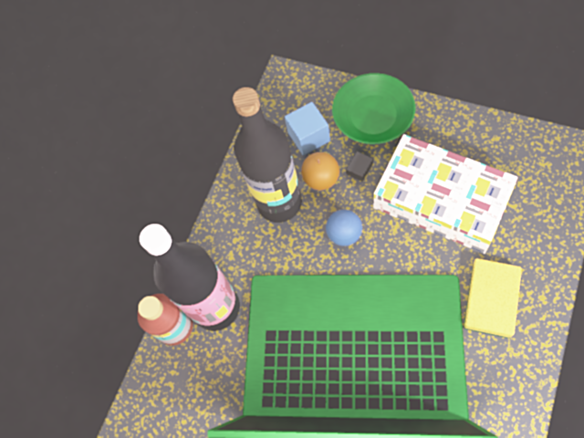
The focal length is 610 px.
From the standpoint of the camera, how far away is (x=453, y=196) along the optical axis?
3.018 feet

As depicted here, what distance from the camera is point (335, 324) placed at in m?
0.911

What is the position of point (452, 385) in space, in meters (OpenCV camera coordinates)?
(0.226, 0.235, 0.857)

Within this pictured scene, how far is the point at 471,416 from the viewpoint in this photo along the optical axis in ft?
2.787

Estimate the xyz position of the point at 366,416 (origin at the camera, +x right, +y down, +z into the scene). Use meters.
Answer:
(0.104, 0.277, 0.855)

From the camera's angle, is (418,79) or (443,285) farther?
(418,79)

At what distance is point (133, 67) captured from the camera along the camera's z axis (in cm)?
204.4

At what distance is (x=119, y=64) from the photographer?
205.7 centimetres

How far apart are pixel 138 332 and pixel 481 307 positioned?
107.8 cm

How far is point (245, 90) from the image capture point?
74.3 centimetres

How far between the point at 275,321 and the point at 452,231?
0.301 m

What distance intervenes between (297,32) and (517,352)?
1.441 meters

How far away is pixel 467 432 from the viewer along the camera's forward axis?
0.677m

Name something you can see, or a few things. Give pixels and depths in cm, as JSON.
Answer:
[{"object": "bottle", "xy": [164, 319], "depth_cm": 85.8}, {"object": "block", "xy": [307, 128], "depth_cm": 100.1}, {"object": "plate", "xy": [373, 109], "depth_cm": 105.8}]

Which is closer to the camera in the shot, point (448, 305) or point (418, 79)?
point (448, 305)

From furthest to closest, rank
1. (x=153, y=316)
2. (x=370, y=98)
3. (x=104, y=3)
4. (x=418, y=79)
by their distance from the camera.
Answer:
(x=104, y=3)
(x=418, y=79)
(x=370, y=98)
(x=153, y=316)

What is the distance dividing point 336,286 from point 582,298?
95.2 centimetres

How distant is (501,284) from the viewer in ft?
2.924
